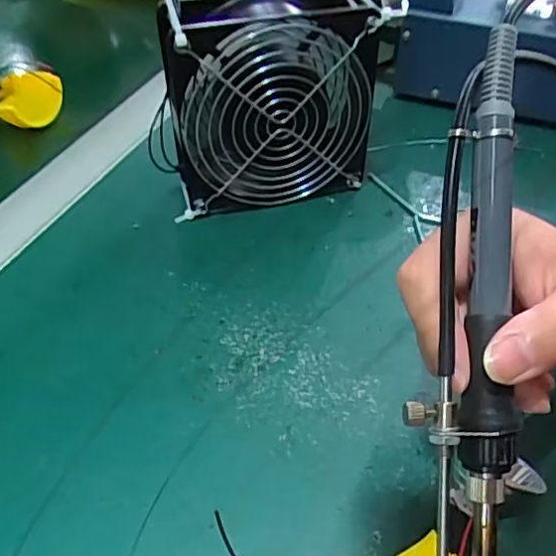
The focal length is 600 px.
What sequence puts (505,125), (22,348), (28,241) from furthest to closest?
(28,241), (22,348), (505,125)

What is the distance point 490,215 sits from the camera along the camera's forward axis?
205 mm

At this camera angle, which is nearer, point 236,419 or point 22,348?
point 236,419

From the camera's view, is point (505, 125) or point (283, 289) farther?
point (283, 289)

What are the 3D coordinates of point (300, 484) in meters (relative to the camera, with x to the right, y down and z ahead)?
(0.010, 0.096, 0.275)

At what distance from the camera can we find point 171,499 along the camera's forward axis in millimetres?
269

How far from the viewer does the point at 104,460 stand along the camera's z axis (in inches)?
11.11

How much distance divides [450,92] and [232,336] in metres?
0.28

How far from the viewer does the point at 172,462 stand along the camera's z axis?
0.28 m

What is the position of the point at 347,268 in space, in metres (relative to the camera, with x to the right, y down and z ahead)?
(0.043, -0.006, 0.369)

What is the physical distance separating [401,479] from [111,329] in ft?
0.58

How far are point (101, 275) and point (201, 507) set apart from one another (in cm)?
15.9

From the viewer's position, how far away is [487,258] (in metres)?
0.20

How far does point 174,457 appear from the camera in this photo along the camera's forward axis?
0.28 m

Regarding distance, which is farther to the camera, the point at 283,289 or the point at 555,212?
the point at 555,212

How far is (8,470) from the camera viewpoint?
0.922 ft

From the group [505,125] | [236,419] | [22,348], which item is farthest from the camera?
[22,348]

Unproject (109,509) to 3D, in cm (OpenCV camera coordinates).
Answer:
(-7.5, 10.3, 26.6)

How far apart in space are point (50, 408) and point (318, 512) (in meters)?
0.14

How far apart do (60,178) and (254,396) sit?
228 millimetres

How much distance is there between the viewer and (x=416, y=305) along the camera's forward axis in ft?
0.67

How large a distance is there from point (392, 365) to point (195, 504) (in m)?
0.12

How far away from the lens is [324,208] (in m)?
0.41
